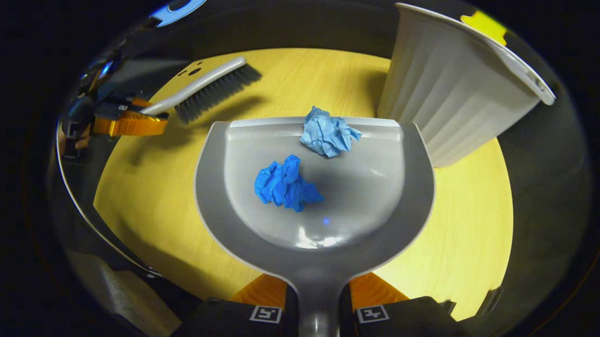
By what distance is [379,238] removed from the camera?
0.13 meters

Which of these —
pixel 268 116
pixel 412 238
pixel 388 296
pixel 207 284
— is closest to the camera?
pixel 388 296

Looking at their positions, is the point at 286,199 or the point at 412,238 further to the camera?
the point at 286,199

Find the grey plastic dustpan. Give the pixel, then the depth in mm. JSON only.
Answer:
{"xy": [315, 201], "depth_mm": 161}

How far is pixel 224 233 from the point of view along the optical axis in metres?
0.13

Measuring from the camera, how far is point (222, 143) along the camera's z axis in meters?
0.18

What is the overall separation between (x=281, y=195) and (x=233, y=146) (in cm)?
8.2

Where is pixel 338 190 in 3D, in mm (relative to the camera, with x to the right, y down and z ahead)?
(35, 22, 164)

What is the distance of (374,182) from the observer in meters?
0.16

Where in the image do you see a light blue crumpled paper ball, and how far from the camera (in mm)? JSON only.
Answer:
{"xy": [326, 135], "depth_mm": 167}

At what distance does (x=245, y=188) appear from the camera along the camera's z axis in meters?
0.17

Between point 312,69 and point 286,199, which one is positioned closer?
point 286,199

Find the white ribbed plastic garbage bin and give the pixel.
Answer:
(451, 93)

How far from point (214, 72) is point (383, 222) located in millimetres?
272

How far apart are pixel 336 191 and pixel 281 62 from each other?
37.8cm

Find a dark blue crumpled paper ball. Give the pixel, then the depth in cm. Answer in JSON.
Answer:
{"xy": [285, 183], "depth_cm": 16.4}

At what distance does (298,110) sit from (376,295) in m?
0.27

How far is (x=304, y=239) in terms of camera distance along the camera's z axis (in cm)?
14.9

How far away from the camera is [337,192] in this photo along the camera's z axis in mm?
163

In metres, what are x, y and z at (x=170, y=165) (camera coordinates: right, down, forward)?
(-0.218, -0.011, 0.248)

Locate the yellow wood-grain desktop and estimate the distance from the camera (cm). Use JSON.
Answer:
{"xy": [462, 229], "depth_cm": 15.5}

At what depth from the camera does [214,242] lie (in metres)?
0.18
